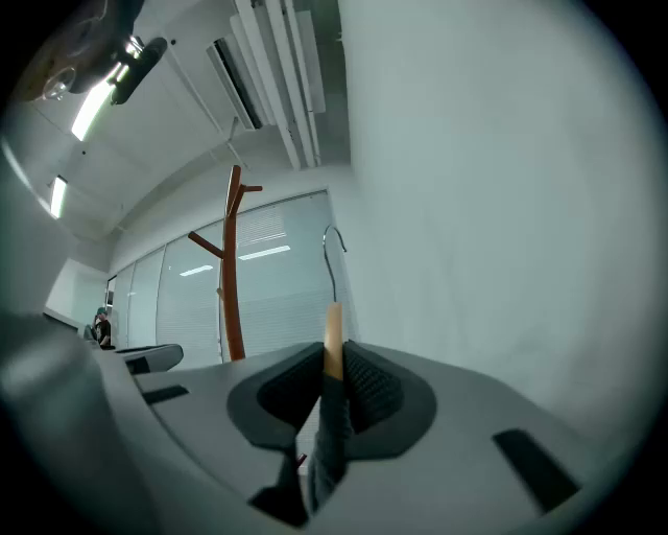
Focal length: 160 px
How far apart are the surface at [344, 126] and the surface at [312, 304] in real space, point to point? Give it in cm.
183.6 centimetres
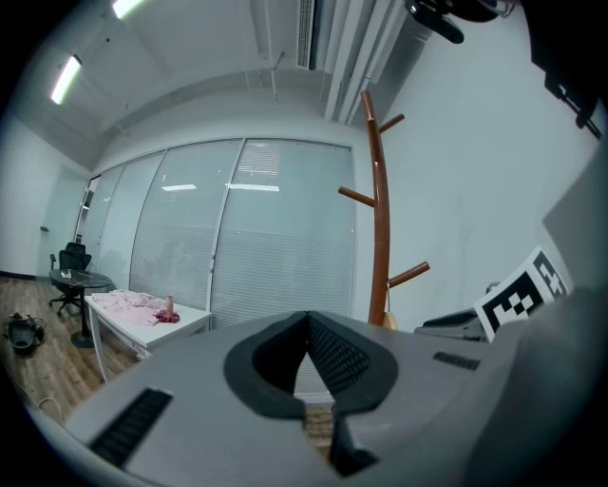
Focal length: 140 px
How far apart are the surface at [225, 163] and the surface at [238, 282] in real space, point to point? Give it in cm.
103.6 centimetres
